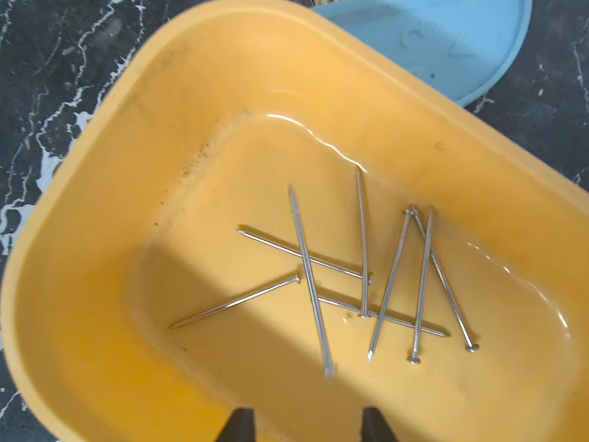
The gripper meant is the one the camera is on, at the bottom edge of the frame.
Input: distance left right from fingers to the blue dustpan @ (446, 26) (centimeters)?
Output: right by 7.6cm
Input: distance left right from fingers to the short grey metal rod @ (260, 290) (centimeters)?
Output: left by 2.6cm
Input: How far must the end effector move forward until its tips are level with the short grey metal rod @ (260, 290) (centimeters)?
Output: 8.2cm
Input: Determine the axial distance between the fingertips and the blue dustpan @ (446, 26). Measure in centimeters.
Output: 15.1cm
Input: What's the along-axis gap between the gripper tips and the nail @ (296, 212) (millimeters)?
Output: 103mm
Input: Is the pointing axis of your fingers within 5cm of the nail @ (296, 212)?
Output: yes
